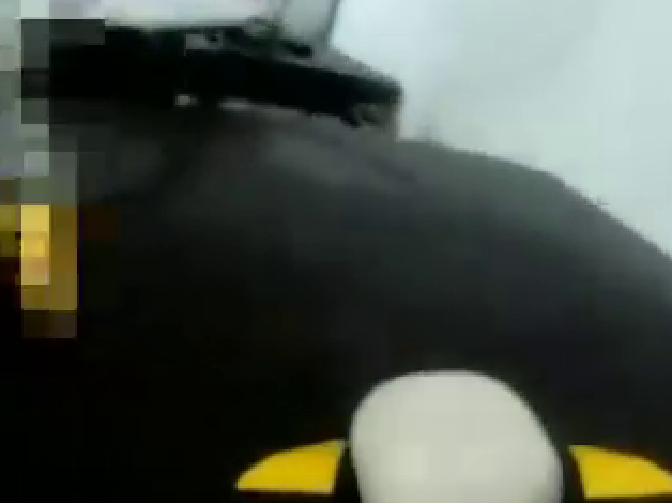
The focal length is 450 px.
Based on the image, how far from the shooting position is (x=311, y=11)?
176.9 cm

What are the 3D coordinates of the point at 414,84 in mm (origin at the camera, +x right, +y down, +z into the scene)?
(181, -418, 1070)

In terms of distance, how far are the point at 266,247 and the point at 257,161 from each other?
5.83 inches

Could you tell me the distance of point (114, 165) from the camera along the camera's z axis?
32.3 centimetres

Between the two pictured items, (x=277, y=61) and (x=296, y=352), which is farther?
(x=277, y=61)

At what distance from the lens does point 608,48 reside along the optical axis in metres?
0.509

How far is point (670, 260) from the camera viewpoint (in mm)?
410

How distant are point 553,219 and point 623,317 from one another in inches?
7.35

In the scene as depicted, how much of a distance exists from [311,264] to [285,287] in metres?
0.030

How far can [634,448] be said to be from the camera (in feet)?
0.520

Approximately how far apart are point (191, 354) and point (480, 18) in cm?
88.6

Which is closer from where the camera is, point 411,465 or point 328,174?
point 411,465

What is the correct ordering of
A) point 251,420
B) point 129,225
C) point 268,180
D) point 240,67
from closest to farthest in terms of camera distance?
point 251,420 < point 129,225 < point 268,180 < point 240,67

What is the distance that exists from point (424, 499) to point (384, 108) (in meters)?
1.180

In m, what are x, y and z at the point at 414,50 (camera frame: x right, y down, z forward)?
(0.180, -0.520, 1.081)

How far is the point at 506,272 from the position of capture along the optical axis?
0.975 ft

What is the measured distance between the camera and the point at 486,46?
0.787 meters

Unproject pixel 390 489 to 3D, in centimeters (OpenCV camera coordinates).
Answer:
(0.9, 5.1, 8.8)

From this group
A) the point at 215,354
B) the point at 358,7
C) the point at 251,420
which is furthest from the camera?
the point at 358,7

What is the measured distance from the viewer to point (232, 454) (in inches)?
5.46

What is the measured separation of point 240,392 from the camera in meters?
0.164

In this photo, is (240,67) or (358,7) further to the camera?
(358,7)

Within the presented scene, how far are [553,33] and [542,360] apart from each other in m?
0.626
